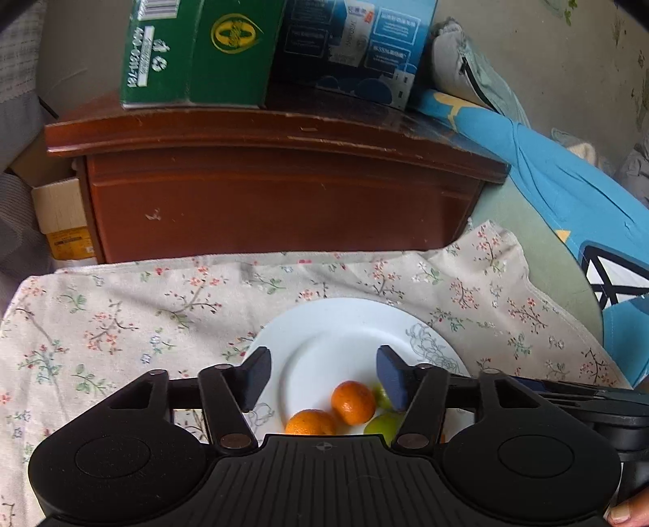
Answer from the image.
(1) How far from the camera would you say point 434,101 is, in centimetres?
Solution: 42.6 cm.
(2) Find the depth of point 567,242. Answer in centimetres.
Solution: 25.1 cm.
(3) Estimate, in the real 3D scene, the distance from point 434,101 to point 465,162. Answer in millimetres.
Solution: 226 mm.
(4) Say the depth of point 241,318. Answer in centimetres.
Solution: 26.2 cm.
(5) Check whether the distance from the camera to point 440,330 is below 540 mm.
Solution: Yes.
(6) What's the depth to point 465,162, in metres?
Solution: 0.287 m.
